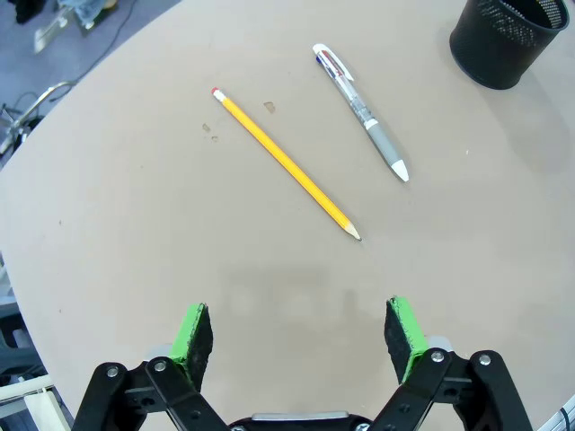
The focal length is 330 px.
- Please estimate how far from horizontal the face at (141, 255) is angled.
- 0°
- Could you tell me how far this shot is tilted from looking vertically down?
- 11°
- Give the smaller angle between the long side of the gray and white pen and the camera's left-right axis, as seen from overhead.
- 63°
